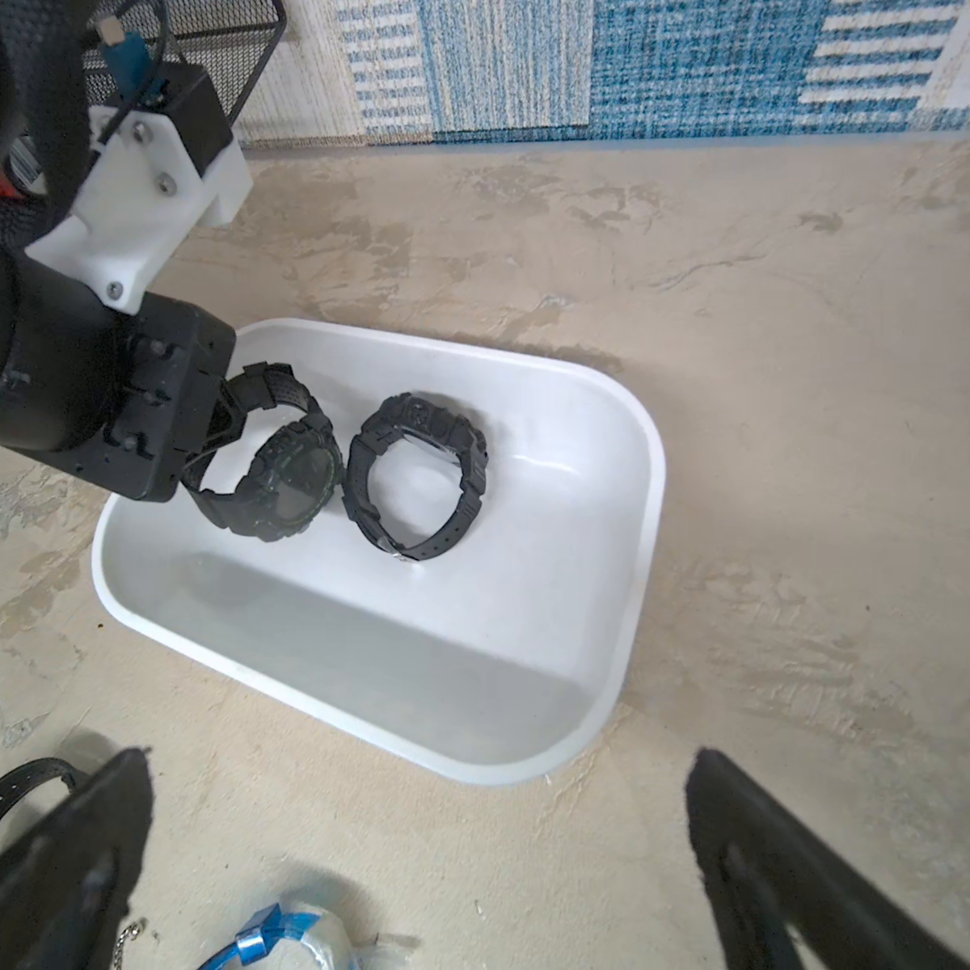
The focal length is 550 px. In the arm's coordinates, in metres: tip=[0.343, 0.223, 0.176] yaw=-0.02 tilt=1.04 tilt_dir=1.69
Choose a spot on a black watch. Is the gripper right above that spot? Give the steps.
Black watch: at (292, 479)
Spot straight below the gripper: (513, 825)
Gap right in the picture ≈ -0.085 m
Gap up in the picture ≈ 0.129 m
Picture right, in the arm's axes = (cos(yaw), sin(yaw)) = (cos(-0.02), sin(-0.02)) = (1.000, -0.020)
Picture up, in the arm's axes = (-sin(yaw), cos(yaw)) = (0.020, 1.000)
Move = gap right · picture right + gap up · picture up = -0.085 · (1.000, -0.020) + 0.129 · (0.020, 1.000) = (-0.082, 0.131) m
New position = tip + move = (0.343, 0.223) + (-0.082, 0.131) = (0.261, 0.354) m
Length of the move = √((-0.082)² + 0.131²) = 0.155 m
Lined up (within 0.02 m)? 0.155 ≥ 0.02, so no
